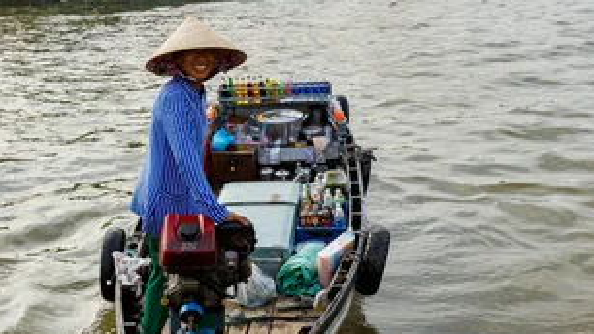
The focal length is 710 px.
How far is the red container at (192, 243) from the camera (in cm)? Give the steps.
Edges: (187, 214), (187, 273)
True size ~ 30.4 cm
Size in pixels = 273 - 214 = 59 px
Distance = focal length * true size / size in pixels = 710 * 30.4 / 59 = 365.8 cm
